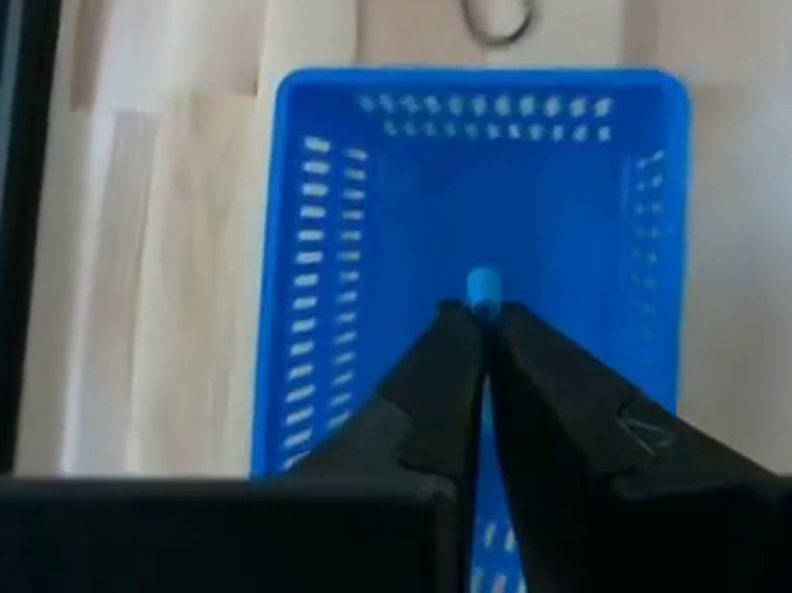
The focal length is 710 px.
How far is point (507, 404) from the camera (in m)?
0.088
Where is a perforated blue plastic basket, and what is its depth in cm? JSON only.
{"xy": [450, 171], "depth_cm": 24.6}
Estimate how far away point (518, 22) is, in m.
0.245
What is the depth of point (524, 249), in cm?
23.9
